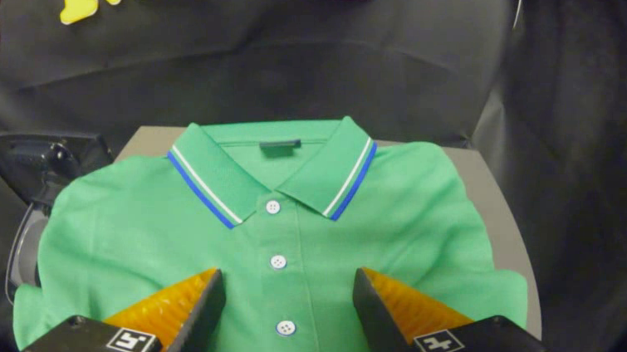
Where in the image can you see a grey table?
(495, 201)

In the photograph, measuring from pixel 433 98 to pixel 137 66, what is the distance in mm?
664

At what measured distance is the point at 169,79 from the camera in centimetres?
49.4

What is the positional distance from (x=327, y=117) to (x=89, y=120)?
0.664 m

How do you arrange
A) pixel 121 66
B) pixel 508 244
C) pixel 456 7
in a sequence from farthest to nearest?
pixel 121 66 → pixel 456 7 → pixel 508 244

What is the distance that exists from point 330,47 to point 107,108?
574 millimetres

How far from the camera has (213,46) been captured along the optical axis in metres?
0.450

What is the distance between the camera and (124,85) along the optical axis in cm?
47.7

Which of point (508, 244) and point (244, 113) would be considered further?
point (244, 113)

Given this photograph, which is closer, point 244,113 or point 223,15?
point 223,15

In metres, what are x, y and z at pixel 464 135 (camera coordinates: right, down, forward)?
(0.367, -0.108, 0.565)

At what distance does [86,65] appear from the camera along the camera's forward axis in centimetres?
39.8

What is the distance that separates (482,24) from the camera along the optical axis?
0.356 metres

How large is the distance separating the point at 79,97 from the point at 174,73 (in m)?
0.309

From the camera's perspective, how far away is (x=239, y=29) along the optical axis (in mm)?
431

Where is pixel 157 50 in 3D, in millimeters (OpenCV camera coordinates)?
(-321, -302, 427)

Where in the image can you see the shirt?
(287, 259)

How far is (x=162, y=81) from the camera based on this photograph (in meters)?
0.494

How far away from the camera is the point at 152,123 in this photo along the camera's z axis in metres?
0.585
